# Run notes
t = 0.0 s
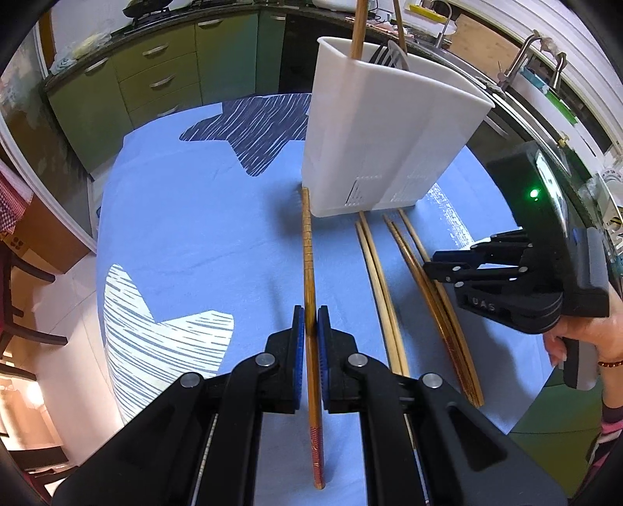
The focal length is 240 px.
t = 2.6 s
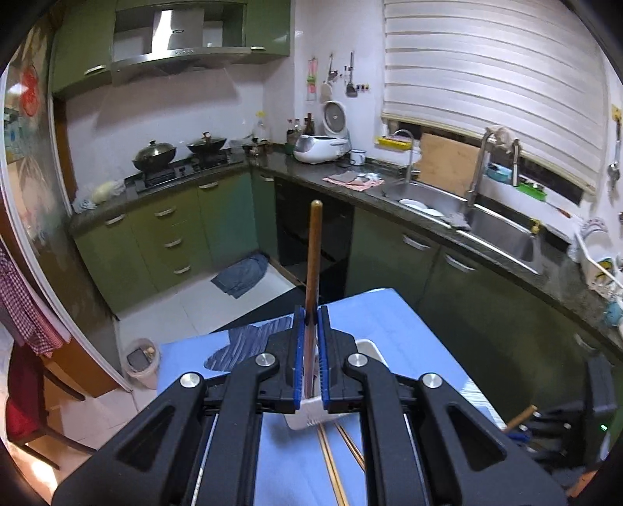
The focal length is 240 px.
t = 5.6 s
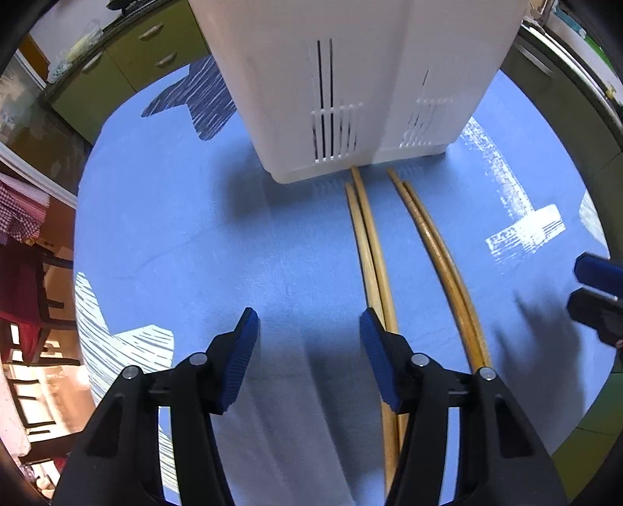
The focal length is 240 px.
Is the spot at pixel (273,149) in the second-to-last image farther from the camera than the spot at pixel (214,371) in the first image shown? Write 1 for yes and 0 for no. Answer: 1
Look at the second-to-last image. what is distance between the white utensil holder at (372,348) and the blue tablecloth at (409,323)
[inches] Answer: ~10.6 inches
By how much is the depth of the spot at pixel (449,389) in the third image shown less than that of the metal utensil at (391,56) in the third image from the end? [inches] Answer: 2.7 inches
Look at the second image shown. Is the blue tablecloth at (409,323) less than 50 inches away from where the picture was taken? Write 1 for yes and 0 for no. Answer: 1
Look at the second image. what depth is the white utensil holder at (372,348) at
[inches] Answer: ~11.9 inches
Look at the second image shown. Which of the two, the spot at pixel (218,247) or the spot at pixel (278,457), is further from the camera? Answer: the spot at pixel (218,247)
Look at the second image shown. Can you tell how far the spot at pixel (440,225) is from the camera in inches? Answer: ~30.2 inches
